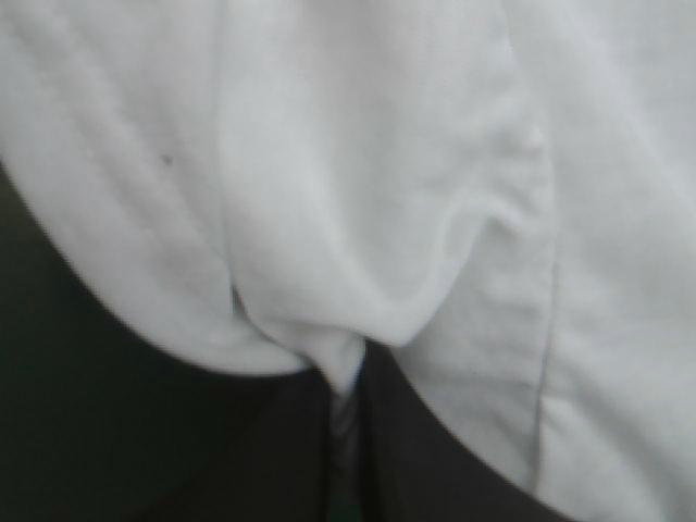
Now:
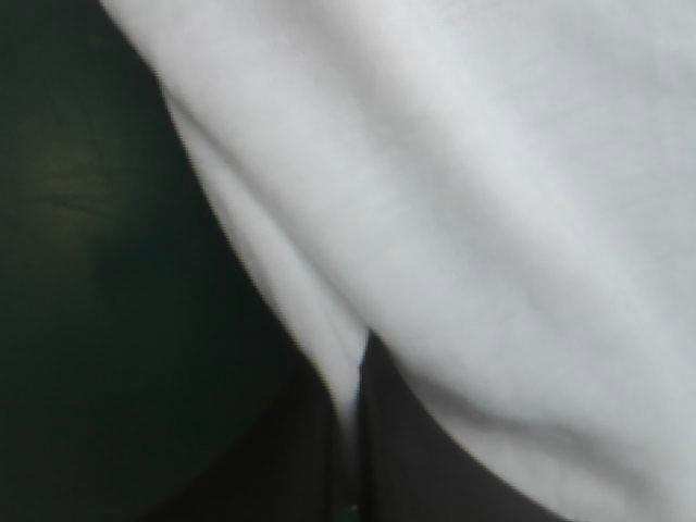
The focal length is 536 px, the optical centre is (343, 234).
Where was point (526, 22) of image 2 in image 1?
out of view
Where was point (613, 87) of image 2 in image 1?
out of view
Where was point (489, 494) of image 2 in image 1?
on the gripper
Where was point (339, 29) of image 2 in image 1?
out of view
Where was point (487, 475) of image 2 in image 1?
on the gripper
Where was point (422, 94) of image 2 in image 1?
out of view
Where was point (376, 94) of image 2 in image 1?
out of view
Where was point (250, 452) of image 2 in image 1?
on the gripper
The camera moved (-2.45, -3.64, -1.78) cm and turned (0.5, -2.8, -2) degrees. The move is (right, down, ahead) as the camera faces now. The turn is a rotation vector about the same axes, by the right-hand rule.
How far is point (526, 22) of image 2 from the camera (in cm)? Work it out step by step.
In image 1: out of view, so can't triangulate
Estimated depth ≈ 9.8 cm
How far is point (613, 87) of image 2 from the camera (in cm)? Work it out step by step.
In image 1: out of view, so can't triangulate
Estimated depth ≈ 10.5 cm
